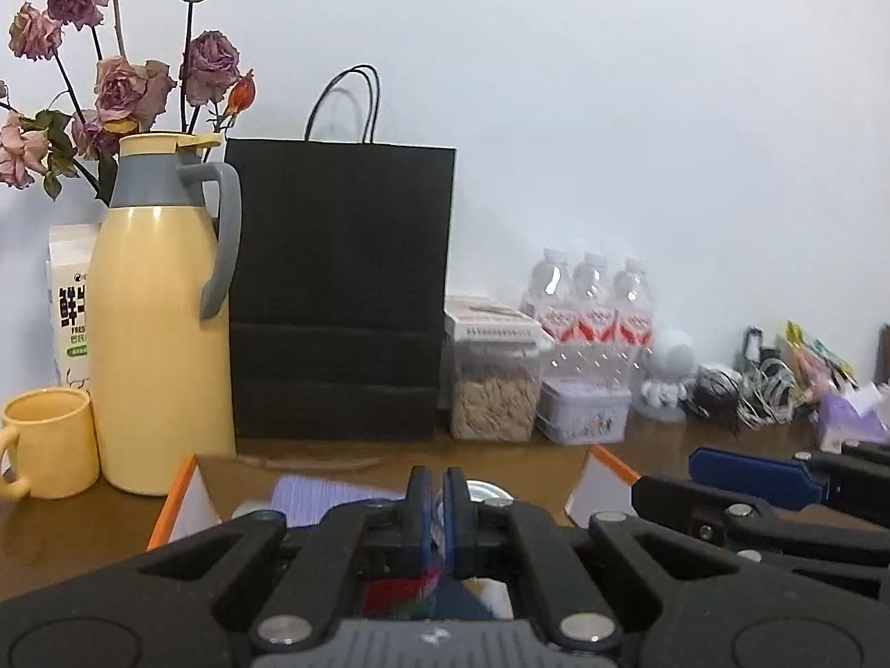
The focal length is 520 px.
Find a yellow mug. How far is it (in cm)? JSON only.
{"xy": [46, 437], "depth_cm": 34.3}
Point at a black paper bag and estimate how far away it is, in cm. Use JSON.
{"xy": [338, 284], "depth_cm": 54.0}
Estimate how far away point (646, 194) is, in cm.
69.1
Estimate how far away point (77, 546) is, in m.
0.306
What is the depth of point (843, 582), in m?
0.084
